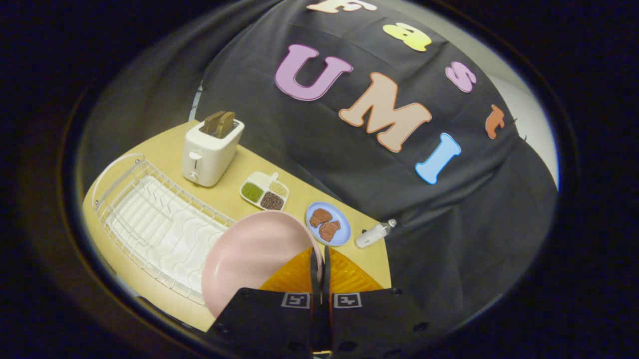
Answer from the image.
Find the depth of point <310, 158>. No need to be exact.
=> 83 centimeters.
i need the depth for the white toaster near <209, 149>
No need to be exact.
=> 34 centimeters.
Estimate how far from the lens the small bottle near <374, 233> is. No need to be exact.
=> 58 centimeters.
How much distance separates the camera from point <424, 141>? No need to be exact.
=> 67 centimeters.
